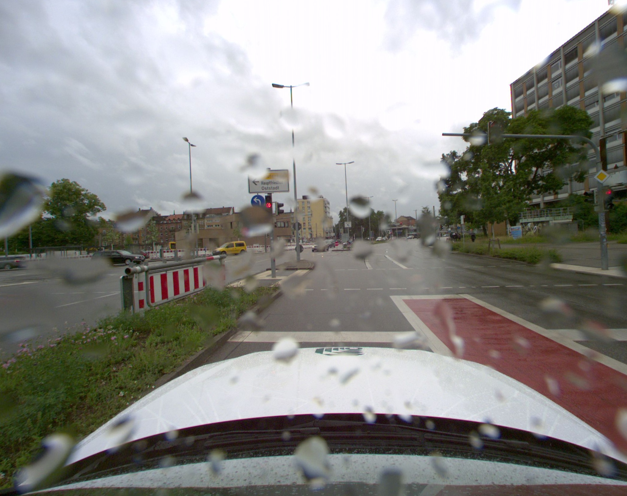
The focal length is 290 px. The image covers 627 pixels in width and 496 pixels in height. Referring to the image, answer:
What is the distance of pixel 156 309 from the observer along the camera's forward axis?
510 centimetres

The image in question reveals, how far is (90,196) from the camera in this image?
79482 millimetres

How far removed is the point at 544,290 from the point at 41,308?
13155mm

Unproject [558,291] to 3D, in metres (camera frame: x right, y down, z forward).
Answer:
(6.56, 1.15, 7.26)

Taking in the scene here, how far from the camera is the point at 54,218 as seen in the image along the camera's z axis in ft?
247

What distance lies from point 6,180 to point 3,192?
2.92 metres

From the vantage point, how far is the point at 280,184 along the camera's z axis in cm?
1227

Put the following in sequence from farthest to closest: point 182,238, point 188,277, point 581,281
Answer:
point 182,238 > point 581,281 > point 188,277

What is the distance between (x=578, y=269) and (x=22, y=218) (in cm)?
10176

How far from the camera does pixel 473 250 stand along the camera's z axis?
72.9 ft

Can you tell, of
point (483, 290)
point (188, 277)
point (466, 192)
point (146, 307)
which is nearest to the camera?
point (146, 307)

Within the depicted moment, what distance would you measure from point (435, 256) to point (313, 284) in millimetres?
15535

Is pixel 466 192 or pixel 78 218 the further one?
pixel 78 218

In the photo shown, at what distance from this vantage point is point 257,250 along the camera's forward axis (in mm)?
48981

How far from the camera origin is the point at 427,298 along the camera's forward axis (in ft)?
23.0

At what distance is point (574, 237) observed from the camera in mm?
25956

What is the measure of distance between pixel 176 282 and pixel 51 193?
310 ft

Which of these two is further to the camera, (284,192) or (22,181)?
(22,181)

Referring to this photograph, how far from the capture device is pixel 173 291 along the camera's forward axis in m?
6.29

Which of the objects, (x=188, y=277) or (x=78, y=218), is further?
(x=78, y=218)

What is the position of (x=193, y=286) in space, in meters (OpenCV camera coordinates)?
(-2.78, 0.89, 7.07)

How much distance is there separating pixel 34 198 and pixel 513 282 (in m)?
109

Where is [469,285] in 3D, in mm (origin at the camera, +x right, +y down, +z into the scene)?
(4904, 1141, 8743)
